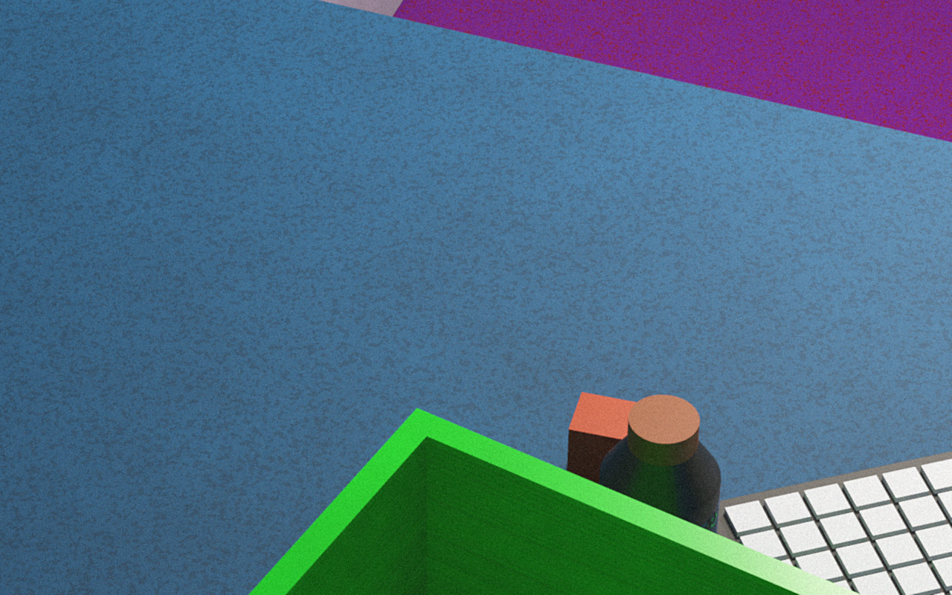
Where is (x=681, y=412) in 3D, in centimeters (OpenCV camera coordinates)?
(8.7, 4.8, 132.5)

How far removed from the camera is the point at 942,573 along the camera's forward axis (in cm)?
138.0

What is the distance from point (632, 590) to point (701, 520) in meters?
0.131

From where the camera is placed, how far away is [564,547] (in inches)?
47.85

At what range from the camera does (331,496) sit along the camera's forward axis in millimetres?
1436

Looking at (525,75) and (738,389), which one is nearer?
(738,389)

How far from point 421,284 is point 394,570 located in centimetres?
32.8

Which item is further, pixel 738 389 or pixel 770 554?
pixel 738 389

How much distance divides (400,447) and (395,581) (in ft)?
0.202

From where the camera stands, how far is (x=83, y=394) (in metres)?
1.486

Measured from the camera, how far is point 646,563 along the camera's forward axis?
1.195 m

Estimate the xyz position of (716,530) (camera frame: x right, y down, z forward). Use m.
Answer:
(0.104, 0.101, 1.357)

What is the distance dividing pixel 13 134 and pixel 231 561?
332 millimetres

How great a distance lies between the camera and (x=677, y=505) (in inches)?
52.09

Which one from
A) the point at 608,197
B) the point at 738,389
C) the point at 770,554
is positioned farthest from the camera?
the point at 608,197

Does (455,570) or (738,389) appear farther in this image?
(738,389)

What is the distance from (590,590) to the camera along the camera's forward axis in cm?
122.3

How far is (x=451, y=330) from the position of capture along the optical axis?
1.522 m

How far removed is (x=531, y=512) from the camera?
121.4cm

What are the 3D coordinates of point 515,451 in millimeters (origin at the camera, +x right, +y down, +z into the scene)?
(15, 59, 1215)

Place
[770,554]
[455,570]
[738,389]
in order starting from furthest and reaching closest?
[738,389] > [770,554] > [455,570]

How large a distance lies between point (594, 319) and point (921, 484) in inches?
7.65

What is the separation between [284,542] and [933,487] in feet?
0.963
